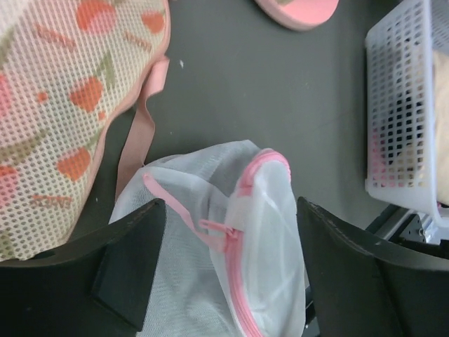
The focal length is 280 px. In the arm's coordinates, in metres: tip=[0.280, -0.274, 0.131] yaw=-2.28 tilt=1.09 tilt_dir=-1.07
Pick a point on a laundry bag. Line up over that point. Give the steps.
Laundry bag: at (229, 275)
Going straight down, the gripper lands at: (190, 203)
Offset right in the image: about 0.010 m
Offset up in the image: about -0.043 m
Image right, in the arm's axes = (cos(yaw), sin(yaw)) = (cos(-2.28), sin(-2.28)) = (-0.651, -0.759)
Image up, in the arm's axes = (-sin(yaw), cos(yaw)) = (0.759, -0.651)
Move = offset right * image right + offset up * image up = 0.010 * (-0.651, -0.759) + (-0.043) * (0.759, -0.651) = (-0.039, 0.020) m
New position = tip + move = (0.280, -0.274) + (-0.039, 0.020) = (0.241, -0.254) m
Length of the move = sqrt((-0.039)^2 + 0.020^2) = 0.044 m
Lined up before moving (within 0.02 m)? 0.044 >= 0.02, so no
